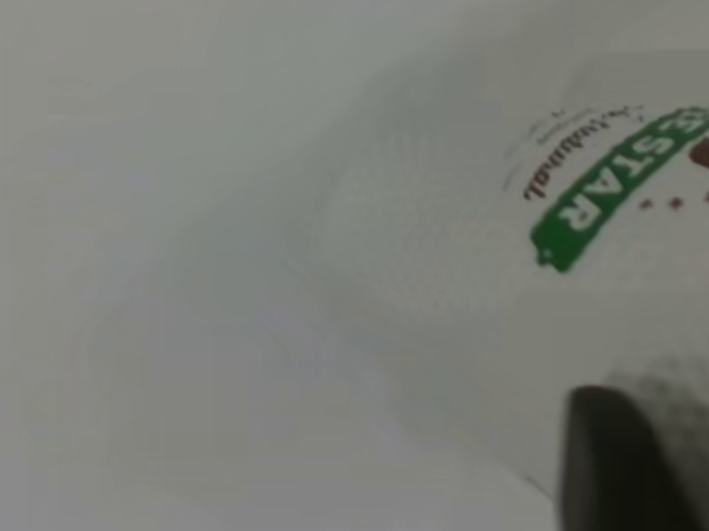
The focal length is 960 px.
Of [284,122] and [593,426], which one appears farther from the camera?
[284,122]

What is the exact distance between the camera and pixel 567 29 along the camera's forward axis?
0.216 meters

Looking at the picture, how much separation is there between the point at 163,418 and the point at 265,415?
45 millimetres

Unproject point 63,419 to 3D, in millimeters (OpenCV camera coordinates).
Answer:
(-100, 53, 338)

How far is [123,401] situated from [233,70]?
0.115 metres

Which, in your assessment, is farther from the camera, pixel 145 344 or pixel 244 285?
pixel 145 344

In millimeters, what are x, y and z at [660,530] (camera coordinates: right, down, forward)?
(29, 25, 91)

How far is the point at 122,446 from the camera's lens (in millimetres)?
318

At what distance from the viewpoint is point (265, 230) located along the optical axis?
10.69 inches

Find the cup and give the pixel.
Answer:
(602, 256)

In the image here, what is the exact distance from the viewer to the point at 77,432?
1.092ft

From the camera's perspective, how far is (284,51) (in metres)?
0.263

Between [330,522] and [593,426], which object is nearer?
[593,426]

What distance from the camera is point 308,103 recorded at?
0.847 feet

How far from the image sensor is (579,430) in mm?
118

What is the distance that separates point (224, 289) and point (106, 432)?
0.251ft

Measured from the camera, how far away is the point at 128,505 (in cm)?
31.7

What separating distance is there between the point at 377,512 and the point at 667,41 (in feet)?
0.445
